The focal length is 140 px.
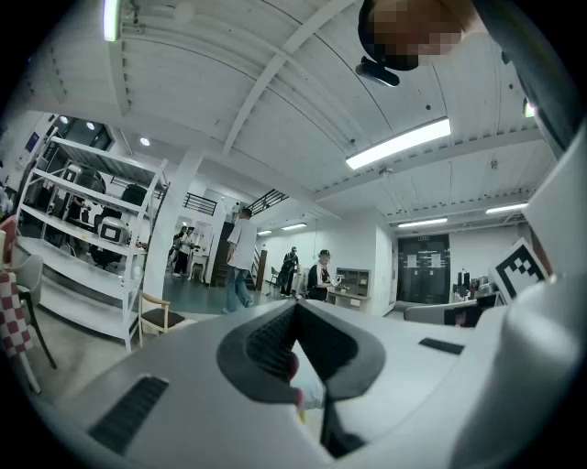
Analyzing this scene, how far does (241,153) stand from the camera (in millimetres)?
2104

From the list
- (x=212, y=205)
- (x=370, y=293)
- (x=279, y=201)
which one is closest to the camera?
(x=370, y=293)

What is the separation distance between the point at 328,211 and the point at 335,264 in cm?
145.9

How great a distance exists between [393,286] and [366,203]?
127.71 inches

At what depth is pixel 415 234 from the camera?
3.916 metres

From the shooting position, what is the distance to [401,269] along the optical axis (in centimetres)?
429.8

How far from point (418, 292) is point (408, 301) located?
0.476 metres

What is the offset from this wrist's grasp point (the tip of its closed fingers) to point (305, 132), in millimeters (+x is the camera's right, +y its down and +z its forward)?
(144, -1429, 1534)

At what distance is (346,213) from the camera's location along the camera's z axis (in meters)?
3.855

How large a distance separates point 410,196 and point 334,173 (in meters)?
1.858

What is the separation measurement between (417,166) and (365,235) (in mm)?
2038

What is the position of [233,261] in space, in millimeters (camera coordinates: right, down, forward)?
(-942, 439, 2013)

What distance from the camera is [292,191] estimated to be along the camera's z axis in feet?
9.046

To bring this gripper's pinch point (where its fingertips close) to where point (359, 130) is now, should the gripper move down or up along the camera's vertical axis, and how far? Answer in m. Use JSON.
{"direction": "up", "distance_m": 1.362}

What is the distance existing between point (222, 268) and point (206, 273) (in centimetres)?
64.8

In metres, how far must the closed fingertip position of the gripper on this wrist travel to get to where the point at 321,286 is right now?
2.270

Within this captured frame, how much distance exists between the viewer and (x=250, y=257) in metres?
2.170

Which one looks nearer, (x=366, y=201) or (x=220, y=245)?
(x=366, y=201)

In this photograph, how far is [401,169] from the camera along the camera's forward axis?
170.1 centimetres

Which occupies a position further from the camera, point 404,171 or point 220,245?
point 220,245

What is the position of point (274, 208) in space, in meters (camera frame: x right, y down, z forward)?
(-0.673, -0.835, 4.604)

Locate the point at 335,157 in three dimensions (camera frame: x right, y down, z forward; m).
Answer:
(0.642, -1.209, 1.996)

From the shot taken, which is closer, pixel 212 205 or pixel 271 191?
pixel 271 191

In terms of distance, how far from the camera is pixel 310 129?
158.8 centimetres

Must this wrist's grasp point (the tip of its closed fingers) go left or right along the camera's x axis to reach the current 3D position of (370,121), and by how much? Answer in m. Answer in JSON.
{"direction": "right", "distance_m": 0.894}

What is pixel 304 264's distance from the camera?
14.967ft

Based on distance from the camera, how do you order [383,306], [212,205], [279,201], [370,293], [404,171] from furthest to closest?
1. [212,205]
2. [279,201]
3. [383,306]
4. [370,293]
5. [404,171]
